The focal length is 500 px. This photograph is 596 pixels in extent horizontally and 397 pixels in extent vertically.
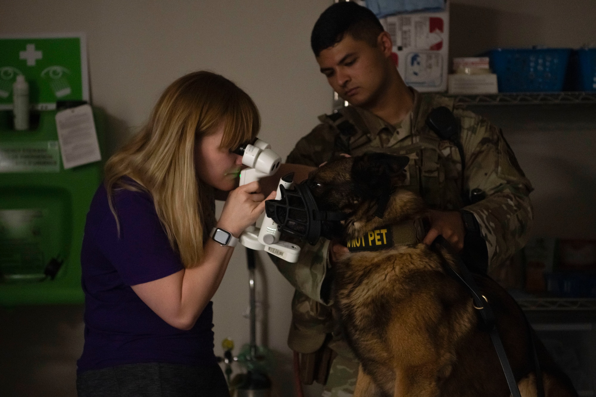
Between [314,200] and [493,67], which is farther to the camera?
[493,67]

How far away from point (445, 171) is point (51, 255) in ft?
5.60

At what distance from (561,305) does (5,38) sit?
271 centimetres

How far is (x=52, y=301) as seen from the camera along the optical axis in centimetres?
206

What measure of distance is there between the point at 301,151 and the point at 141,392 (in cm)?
91

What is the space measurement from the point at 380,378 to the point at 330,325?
36cm

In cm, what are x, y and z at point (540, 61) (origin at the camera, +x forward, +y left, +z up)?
(216, -105, 59)

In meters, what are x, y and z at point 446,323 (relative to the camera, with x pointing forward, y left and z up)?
(1.19, -0.35, -0.30)

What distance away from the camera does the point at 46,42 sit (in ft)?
7.48

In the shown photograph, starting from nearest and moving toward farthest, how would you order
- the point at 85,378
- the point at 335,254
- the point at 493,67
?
the point at 85,378 < the point at 335,254 < the point at 493,67

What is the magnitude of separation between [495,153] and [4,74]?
2.12 m

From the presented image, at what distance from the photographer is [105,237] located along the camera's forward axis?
43.5 inches

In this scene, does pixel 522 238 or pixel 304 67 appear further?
pixel 304 67

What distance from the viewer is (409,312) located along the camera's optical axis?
3.88ft

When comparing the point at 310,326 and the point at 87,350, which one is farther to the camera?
the point at 310,326

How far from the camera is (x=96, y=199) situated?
3.82 feet

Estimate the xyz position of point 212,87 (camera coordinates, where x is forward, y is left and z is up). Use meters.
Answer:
(1.24, 0.21, 0.28)

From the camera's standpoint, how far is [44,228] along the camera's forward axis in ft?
7.25

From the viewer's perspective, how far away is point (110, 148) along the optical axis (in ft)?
7.78

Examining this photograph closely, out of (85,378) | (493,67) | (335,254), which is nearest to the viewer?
(85,378)

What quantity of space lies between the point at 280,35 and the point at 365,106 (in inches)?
33.1

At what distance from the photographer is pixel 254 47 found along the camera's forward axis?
7.82 feet

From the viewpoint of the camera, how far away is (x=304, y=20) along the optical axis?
2.38 meters
